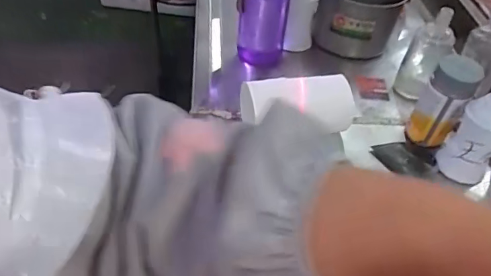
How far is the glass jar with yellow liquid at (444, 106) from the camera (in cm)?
52.4
